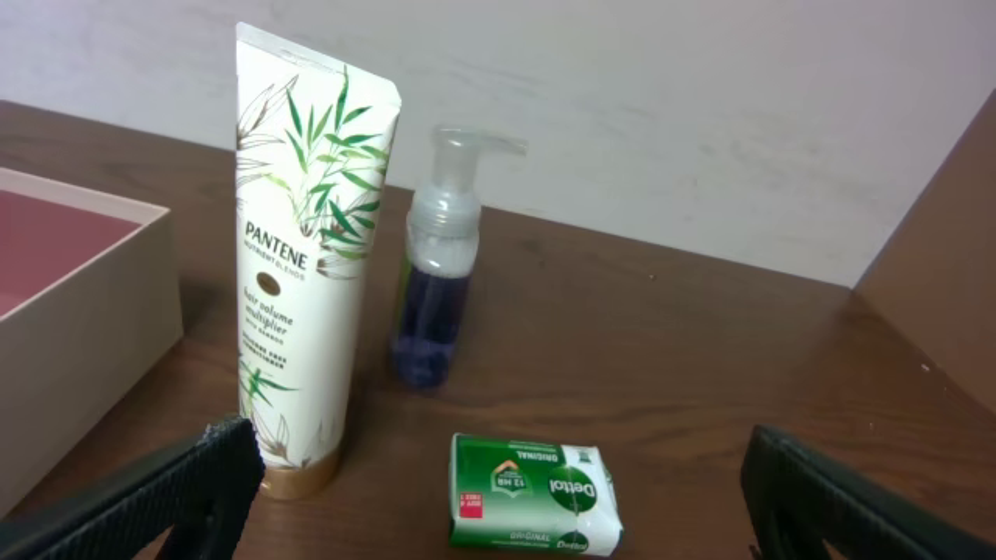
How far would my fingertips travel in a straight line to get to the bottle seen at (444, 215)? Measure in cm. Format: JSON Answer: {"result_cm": 21.1}
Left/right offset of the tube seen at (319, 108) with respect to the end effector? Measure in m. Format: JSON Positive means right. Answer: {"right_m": -0.058}
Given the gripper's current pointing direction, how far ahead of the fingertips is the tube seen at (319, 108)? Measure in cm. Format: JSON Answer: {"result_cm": 10.1}
